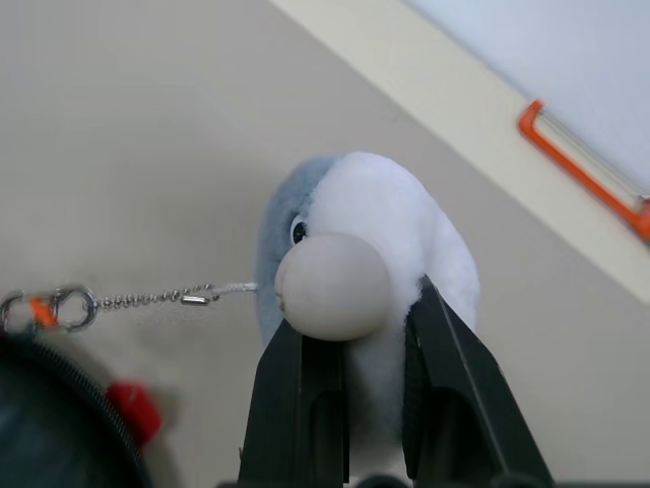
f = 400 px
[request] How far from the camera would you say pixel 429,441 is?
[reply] approx. 6.6 cm
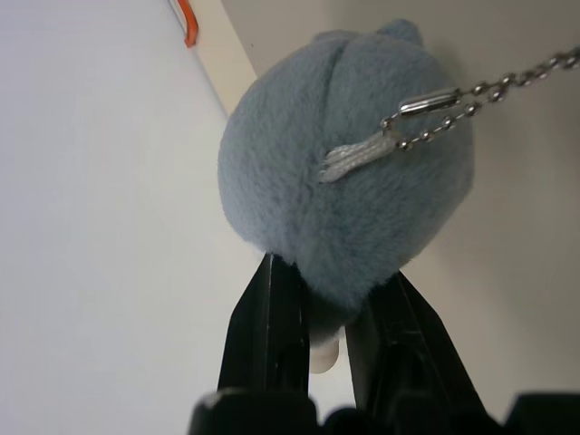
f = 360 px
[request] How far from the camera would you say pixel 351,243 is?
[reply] approx. 6.6 cm
